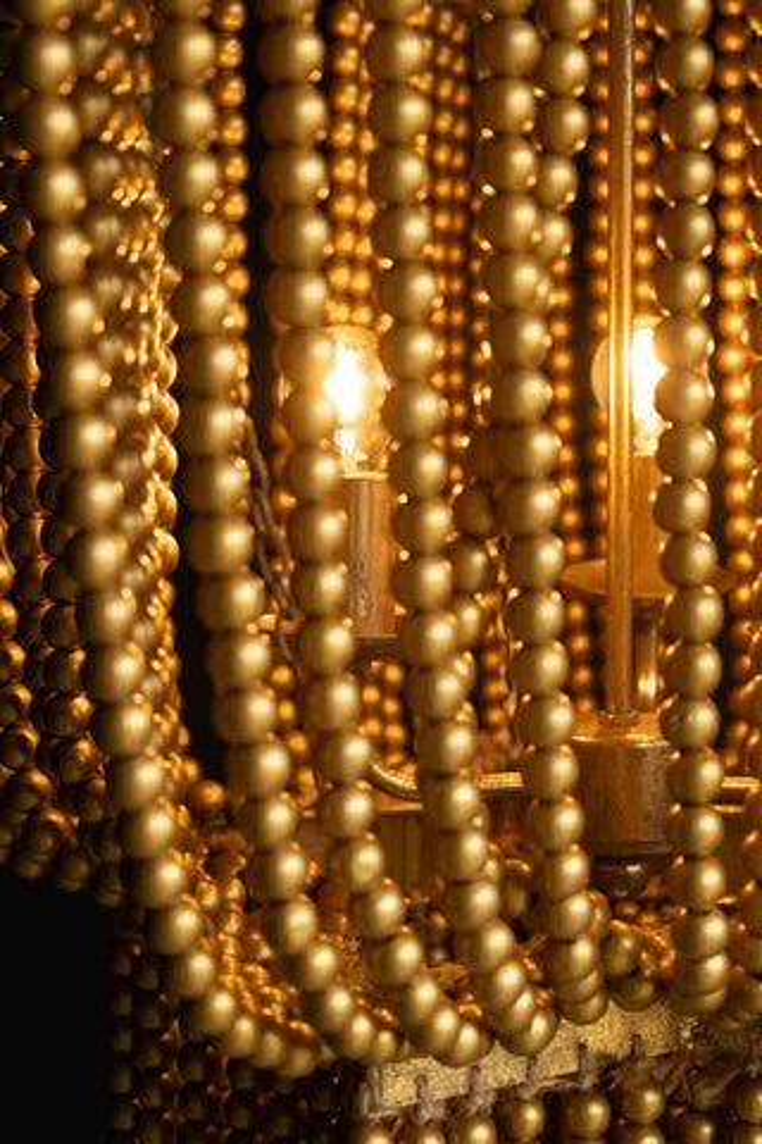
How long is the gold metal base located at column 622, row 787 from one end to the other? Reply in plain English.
Judging from the image, the gold metal base located at column 622, row 787 is about 4.3cm long.
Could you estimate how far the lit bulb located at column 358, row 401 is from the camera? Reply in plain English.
The lit bulb located at column 358, row 401 appears at a camera distance of 96.4cm.
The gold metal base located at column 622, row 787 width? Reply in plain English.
To grasp the gold metal base located at column 622, row 787, the gripper must open about 2.9cm.
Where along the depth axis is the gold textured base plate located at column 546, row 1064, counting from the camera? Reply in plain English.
The camera depth at the gold textured base plate located at column 546, row 1064 is 85.1cm.
